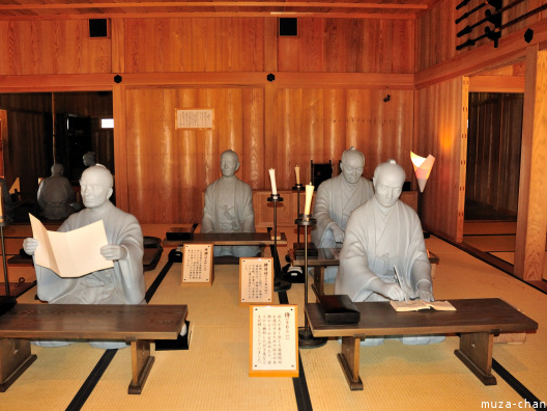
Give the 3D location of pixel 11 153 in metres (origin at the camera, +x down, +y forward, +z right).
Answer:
(-1.40, 12.34, -7.00)

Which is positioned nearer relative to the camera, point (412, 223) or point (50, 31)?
point (412, 223)

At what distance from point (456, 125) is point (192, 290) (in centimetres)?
489

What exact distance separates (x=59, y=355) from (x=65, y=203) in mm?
5119

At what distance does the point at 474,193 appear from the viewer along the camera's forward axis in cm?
1179

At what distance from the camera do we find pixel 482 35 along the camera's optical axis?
6.27m

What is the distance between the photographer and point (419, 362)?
130 inches

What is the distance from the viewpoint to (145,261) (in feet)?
18.4

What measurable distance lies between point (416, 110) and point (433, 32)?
4.92 feet

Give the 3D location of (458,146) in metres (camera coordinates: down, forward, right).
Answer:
(-0.90, 7.24, 2.83)

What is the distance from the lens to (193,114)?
9004 mm

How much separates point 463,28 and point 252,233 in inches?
176

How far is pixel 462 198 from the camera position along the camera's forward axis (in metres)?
7.32

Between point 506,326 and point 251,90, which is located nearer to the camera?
point 506,326

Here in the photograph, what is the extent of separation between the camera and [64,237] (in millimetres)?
3072

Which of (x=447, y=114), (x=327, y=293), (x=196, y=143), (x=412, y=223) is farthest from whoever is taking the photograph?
(x=196, y=143)

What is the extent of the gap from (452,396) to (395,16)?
766 centimetres

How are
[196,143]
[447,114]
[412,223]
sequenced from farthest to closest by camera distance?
[196,143] > [447,114] > [412,223]

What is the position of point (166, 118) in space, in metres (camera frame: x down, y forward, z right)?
(-1.68, 9.04, -2.08)

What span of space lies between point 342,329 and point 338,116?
6963 millimetres

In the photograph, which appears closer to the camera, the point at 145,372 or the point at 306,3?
the point at 145,372

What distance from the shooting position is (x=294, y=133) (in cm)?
917

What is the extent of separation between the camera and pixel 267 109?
9000mm
